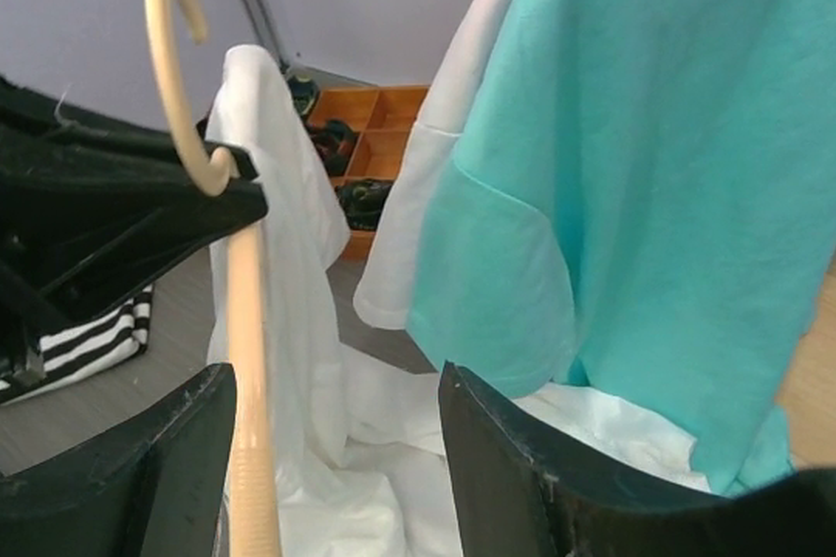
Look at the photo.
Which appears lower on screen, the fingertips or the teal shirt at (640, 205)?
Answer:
The fingertips
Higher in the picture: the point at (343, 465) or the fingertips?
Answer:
The fingertips
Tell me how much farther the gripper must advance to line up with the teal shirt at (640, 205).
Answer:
17.8 centimetres
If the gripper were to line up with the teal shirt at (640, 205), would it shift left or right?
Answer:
Right
